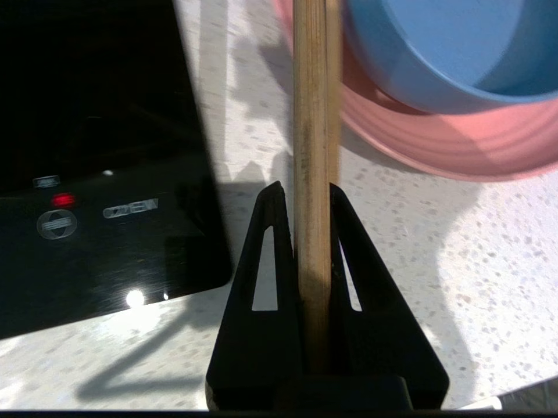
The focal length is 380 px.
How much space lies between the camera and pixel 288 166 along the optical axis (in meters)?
0.183

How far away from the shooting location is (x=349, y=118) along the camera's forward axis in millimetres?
160

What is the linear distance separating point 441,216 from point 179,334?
5.43 inches

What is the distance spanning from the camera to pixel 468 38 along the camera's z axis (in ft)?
0.568

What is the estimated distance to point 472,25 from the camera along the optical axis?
172 mm

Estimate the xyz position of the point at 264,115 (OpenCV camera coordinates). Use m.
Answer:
(-0.007, -0.044, 0.179)

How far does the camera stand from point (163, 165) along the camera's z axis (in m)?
0.168

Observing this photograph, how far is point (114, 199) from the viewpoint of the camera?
164mm

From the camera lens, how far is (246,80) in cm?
17.8

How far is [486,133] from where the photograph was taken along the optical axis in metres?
0.185

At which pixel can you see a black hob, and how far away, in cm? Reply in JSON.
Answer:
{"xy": [46, 191], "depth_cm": 15.9}

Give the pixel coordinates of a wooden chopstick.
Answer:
[315, 116]

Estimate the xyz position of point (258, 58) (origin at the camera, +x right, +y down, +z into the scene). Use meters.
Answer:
(-0.010, -0.071, 0.178)

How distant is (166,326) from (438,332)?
13.2cm

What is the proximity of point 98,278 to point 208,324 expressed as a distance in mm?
54

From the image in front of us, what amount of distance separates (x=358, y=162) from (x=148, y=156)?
9.7 centimetres
